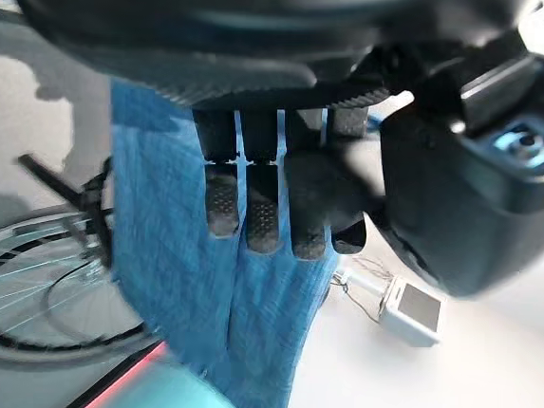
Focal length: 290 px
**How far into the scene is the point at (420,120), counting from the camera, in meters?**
0.066 meters

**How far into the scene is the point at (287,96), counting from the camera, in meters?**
0.083 meters

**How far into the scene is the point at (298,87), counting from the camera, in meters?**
0.073 meters

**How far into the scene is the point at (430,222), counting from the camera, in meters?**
0.075 meters

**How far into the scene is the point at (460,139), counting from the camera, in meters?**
0.058 meters

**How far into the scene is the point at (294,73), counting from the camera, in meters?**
0.065 meters

